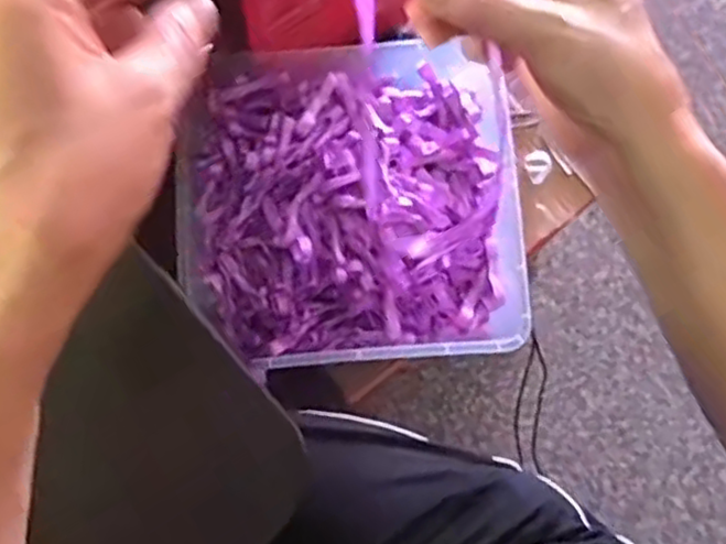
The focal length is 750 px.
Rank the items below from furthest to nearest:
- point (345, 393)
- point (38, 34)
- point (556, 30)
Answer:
point (345, 393), point (556, 30), point (38, 34)

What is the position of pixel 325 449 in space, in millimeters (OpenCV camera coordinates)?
(-26, 123, 523)

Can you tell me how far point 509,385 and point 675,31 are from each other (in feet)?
2.049

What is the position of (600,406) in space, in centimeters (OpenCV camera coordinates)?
(33.5, 19.0, 107.2)

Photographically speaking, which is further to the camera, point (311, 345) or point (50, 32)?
point (311, 345)

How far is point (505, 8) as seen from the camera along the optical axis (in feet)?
1.045

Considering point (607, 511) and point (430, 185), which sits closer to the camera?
point (430, 185)

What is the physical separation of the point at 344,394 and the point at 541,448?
0.340 meters

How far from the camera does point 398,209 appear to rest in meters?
0.675

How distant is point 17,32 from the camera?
0.193 metres

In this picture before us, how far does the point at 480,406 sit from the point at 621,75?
797 millimetres

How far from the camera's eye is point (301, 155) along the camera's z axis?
682 millimetres

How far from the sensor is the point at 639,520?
3.453ft

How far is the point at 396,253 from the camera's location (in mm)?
673

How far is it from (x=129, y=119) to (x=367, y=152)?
0.477m

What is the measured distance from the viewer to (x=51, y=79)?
0.197 metres

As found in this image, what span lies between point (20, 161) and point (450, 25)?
208 millimetres

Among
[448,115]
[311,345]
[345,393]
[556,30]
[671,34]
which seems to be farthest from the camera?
[671,34]

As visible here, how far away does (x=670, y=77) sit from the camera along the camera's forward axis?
31.7 centimetres

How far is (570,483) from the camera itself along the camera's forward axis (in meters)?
1.048

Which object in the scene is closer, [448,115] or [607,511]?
[448,115]

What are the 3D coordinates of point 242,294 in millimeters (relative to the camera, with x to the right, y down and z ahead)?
(-110, 21, 687)
